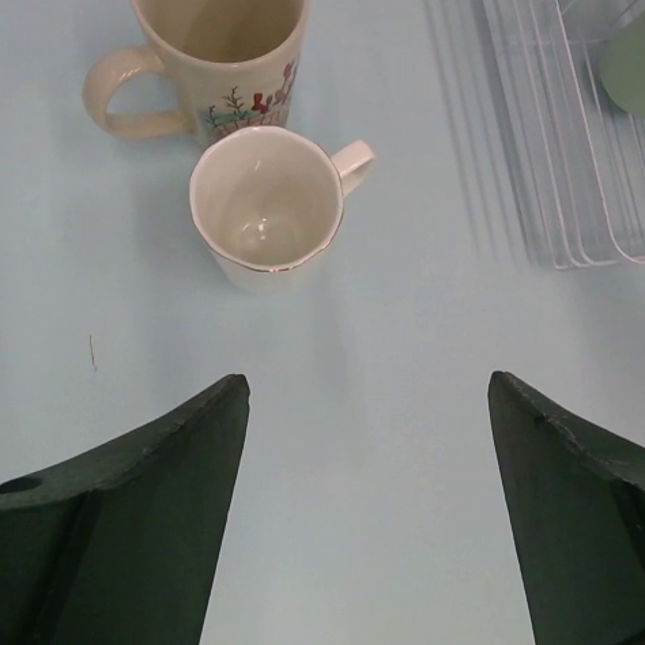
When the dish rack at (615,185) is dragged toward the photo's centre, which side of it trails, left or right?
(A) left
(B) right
(B)
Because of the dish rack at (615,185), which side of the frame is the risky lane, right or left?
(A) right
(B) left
(A)
